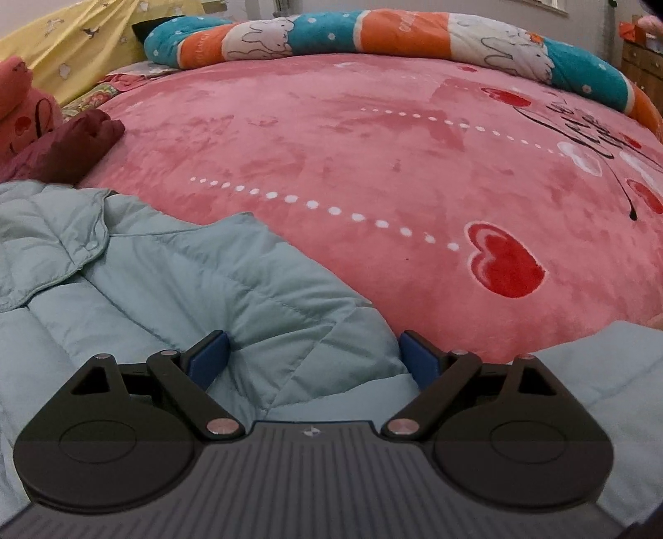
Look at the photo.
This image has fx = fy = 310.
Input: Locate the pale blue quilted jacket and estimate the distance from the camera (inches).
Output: (174, 282), 6 in
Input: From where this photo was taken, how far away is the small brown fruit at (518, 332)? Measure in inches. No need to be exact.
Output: Not in the image
